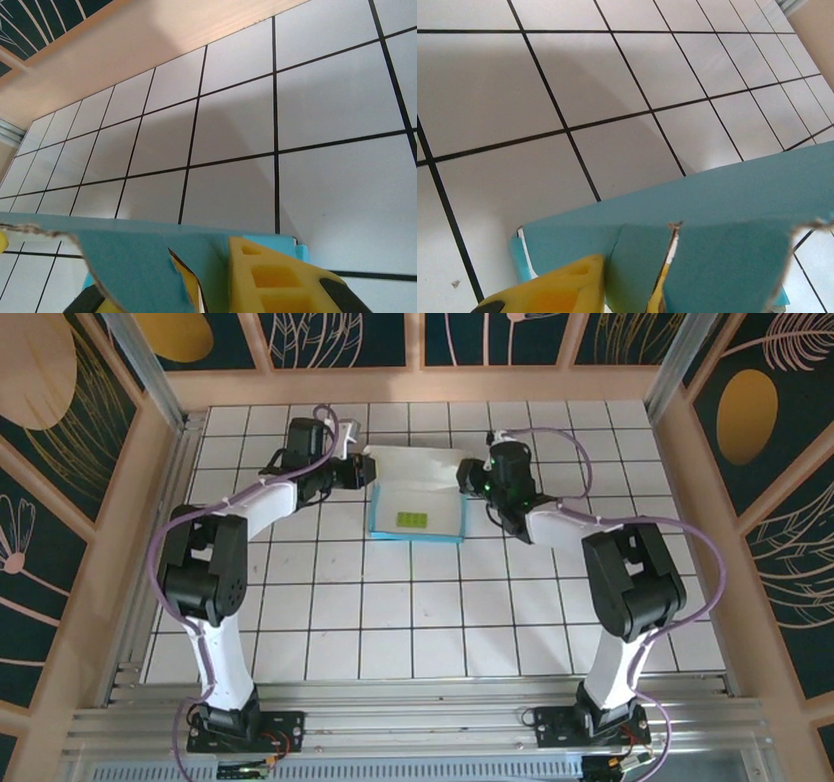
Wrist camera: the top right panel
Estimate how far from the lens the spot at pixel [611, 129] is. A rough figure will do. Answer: Around 26 centimeters
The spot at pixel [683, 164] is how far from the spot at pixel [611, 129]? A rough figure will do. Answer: Around 8 centimeters
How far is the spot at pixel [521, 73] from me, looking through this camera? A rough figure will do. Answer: Around 24 centimeters
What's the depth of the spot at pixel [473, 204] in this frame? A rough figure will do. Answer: Around 18 centimeters
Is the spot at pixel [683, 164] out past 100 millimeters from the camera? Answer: Yes
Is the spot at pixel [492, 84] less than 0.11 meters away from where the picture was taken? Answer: No
